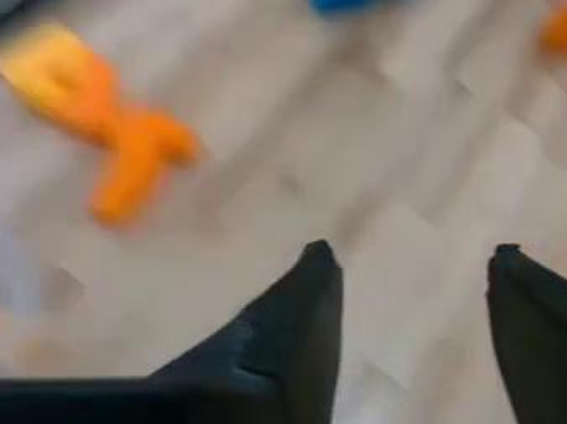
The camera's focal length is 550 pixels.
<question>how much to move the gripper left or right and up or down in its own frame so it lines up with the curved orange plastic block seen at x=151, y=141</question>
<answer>The gripper should go 0.181 meters to the left and 0.067 meters down.</answer>
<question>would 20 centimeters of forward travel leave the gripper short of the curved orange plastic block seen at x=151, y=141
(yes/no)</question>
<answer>yes</answer>
